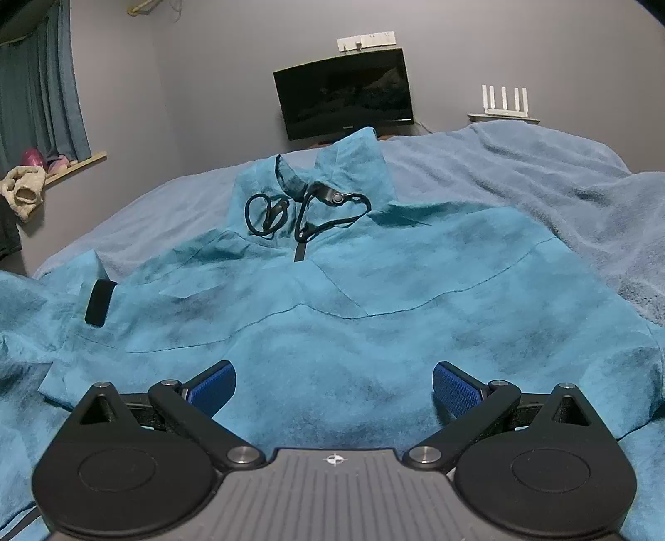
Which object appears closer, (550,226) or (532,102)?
(550,226)

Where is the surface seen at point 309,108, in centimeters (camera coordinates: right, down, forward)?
(-15.2, -111.1, 171.2)

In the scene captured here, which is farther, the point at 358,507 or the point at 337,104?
the point at 337,104

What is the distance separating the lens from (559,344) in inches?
6.84

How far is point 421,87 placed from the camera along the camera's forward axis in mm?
1577

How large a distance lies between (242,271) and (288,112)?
5.718ft

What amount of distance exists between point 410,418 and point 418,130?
1946 millimetres

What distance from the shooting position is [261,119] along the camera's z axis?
1948 mm

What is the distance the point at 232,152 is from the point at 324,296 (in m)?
2.21

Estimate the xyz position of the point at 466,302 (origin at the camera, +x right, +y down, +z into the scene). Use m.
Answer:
(0.124, 0.014, 0.273)

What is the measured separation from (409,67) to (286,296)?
1872 millimetres

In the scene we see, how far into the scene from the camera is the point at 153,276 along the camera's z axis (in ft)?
1.42

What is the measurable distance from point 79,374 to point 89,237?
33.97 inches

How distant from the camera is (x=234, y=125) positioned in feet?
6.59

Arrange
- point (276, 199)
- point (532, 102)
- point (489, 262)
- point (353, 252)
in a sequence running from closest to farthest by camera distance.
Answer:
point (489, 262), point (353, 252), point (276, 199), point (532, 102)

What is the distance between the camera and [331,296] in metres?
0.33

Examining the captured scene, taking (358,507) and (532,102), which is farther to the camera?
(532,102)

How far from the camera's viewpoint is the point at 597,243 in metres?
0.28

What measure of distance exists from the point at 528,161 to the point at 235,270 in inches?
24.96

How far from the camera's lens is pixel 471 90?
1.49 meters

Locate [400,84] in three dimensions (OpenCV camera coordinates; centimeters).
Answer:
(38.2, -117.8, 150.5)

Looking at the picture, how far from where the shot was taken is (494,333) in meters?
0.23

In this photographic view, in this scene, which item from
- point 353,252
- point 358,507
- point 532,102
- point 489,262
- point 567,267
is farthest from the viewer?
point 532,102
